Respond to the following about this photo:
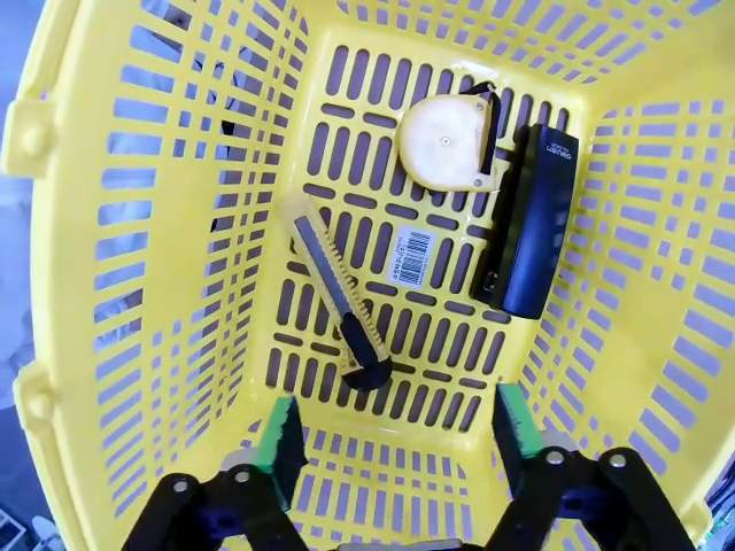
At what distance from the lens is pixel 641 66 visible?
0.165 m

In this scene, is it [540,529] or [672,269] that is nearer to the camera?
[540,529]

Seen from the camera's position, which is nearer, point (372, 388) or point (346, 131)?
point (346, 131)

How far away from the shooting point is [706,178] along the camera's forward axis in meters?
0.139

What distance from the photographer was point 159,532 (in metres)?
0.079

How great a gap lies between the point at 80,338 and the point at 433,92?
23.8 centimetres

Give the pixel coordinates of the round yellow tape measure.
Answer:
(447, 142)

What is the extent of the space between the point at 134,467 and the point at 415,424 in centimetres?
20.8

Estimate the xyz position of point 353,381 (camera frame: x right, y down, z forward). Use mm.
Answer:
(-16, 61, 293)

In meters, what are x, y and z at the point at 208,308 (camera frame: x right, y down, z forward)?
(-0.091, 0.006, 0.213)

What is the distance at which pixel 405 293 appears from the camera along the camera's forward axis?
0.283 metres

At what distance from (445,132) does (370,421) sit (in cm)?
21.6

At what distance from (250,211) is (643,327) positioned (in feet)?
0.728

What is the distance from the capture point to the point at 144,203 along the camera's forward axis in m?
0.137

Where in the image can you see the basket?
[29,129]

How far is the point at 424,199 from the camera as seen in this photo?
264 millimetres

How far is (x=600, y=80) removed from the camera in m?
0.206

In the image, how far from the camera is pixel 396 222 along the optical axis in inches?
10.57

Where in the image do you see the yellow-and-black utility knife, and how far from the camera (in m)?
(342,301), 0.274 m

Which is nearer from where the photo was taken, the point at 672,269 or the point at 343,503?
the point at 672,269
